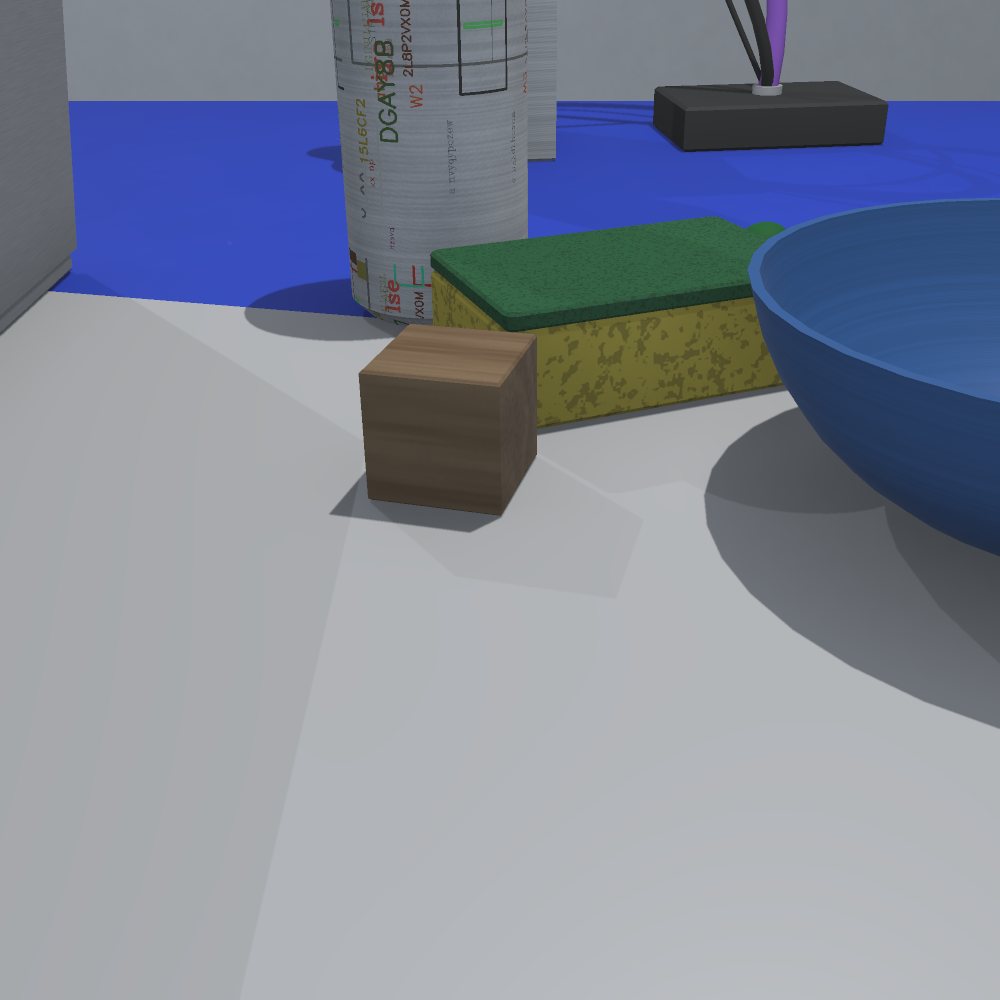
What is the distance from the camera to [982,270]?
0.367 meters

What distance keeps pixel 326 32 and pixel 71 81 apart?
1.919ft

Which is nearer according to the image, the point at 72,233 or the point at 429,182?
the point at 429,182

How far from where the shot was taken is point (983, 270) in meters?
0.367

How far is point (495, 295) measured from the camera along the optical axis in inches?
13.96

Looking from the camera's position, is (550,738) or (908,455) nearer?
(550,738)

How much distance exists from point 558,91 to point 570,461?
266.4 cm

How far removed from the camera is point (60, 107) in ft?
1.578

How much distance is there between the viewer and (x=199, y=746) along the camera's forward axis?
0.231 meters

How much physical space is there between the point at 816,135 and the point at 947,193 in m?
0.130

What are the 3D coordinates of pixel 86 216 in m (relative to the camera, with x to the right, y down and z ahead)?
(-0.216, -0.148, 0.606)

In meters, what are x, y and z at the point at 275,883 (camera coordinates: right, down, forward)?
(-0.038, 0.066, 0.199)

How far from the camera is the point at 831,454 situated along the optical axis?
343 millimetres

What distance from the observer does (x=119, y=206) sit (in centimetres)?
62.4

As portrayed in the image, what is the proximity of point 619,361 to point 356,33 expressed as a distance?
0.492ft

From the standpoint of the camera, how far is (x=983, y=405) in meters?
0.228

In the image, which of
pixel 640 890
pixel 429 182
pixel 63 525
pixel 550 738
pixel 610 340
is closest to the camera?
pixel 640 890
